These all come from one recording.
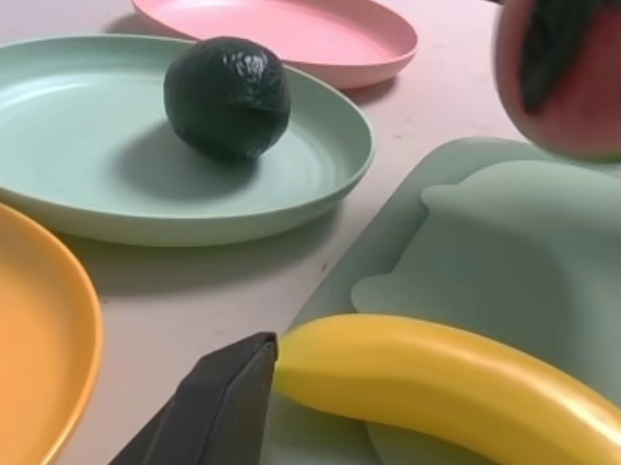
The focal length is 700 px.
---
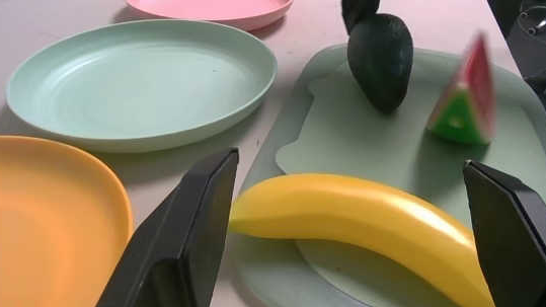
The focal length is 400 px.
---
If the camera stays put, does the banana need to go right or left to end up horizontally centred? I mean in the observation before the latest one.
left
